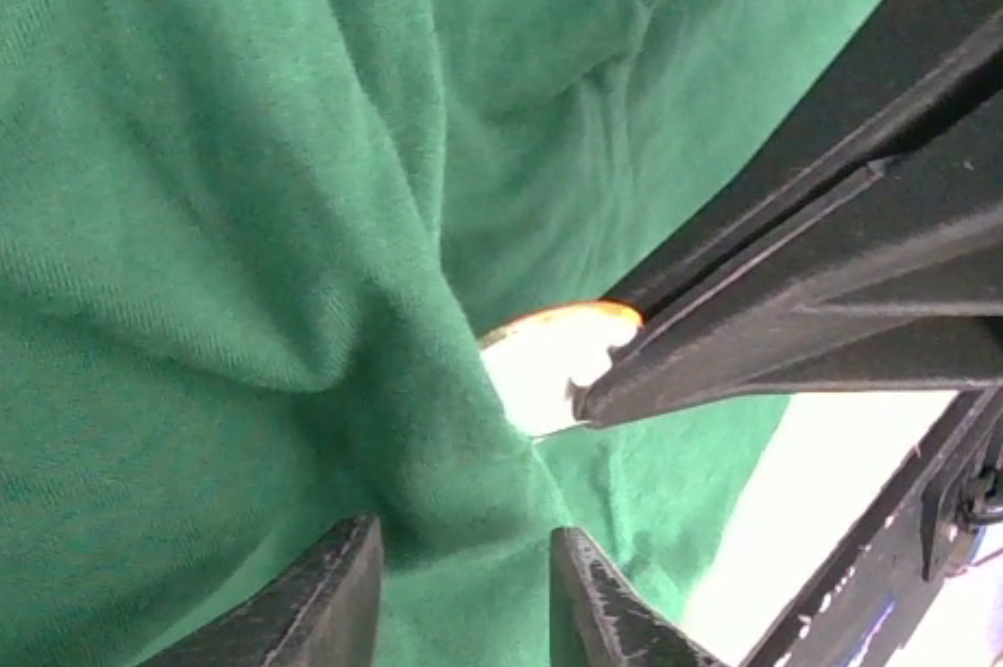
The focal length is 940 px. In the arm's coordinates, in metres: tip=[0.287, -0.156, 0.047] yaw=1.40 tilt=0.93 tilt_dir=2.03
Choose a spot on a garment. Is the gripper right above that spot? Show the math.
Garment: pixel (97, 151)
Where the gripper would land: (428, 520)
Gap right in the picture: about -0.038 m
Gap up in the picture: about 0.060 m
Picture right, in the arm's axes = (cos(yaw), sin(yaw)) = (cos(1.40), sin(1.40)) = (0.170, 0.985)
Picture up, in the arm's axes = (-sin(yaw), cos(yaw)) = (-0.985, 0.170)
Move = gap right * picture right + gap up * picture up = -0.038 * (0.170, 0.985) + 0.060 * (-0.985, 0.170) = (-0.066, -0.027) m
Target = tip + move = (0.287, -0.156) + (-0.066, -0.027) = (0.221, -0.183) m
Length of the move = sqrt((-0.066)^2 + (-0.027)^2) = 0.071 m
Lined up (within 0.02 m)? 0.071 >= 0.02, so no
